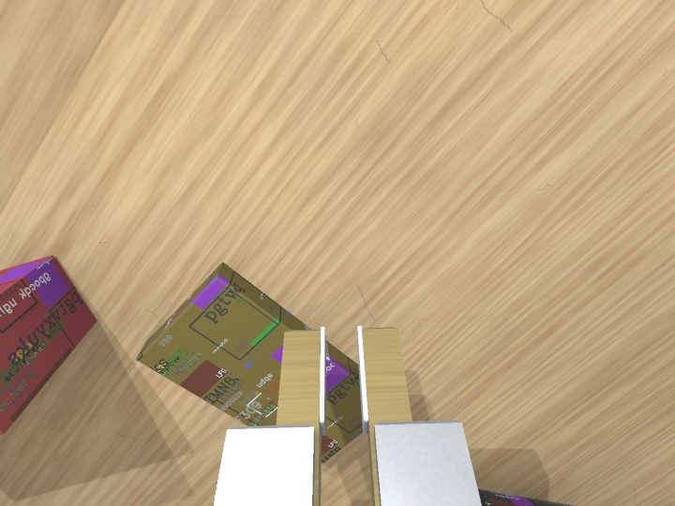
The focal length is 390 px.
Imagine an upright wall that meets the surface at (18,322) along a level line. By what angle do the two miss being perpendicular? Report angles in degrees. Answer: 90
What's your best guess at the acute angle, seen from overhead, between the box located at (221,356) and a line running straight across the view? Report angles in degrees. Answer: 45
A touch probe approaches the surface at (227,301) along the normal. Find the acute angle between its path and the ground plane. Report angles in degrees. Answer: 90
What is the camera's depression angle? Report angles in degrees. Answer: 65
